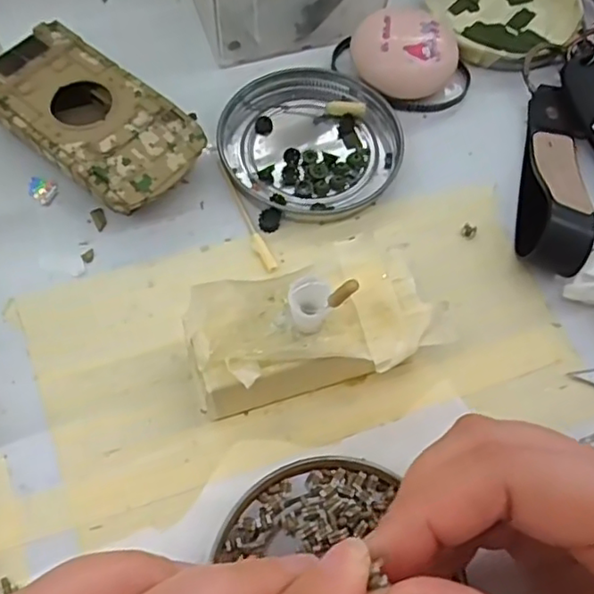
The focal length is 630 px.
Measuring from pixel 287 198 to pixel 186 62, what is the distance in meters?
0.10

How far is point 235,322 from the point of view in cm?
20.5

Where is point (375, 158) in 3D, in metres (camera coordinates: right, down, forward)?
(0.035, -0.062, 0.280)

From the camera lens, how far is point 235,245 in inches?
10.10

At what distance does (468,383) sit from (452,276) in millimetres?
46

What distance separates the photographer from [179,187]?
0.27 m

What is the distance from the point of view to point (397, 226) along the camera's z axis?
26.6 centimetres

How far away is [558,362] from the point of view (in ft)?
0.79

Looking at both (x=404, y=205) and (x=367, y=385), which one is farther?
(x=404, y=205)

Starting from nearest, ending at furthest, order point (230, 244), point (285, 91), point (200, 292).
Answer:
point (200, 292) → point (230, 244) → point (285, 91)

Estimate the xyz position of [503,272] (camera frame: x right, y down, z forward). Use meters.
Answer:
(0.085, -0.010, 0.260)

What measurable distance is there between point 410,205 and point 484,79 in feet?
0.28

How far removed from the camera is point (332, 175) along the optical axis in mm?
273

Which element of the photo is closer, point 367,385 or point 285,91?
point 367,385

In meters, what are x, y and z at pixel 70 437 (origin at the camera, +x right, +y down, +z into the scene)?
(-0.080, 0.049, 0.221)

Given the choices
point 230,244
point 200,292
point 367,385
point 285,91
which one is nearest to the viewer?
point 200,292

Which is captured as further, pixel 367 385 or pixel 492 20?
pixel 492 20

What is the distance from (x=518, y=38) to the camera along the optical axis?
1.042 feet

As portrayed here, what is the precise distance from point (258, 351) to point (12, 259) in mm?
117

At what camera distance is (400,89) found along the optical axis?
0.28 metres

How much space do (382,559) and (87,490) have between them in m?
0.11

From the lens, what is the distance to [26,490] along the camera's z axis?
8.32 inches

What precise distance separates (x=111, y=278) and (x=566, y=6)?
0.869 ft
